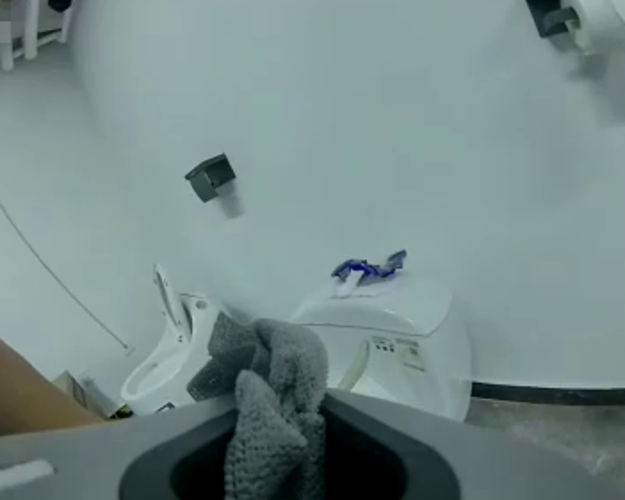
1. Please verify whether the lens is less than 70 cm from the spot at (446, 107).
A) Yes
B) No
A)
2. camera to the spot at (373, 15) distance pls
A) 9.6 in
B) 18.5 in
B)
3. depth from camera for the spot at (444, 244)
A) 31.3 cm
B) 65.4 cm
B)
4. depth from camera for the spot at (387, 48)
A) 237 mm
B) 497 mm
B)
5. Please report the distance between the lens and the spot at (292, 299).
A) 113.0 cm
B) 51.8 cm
A)
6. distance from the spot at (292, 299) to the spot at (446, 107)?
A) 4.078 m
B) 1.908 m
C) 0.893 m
C)
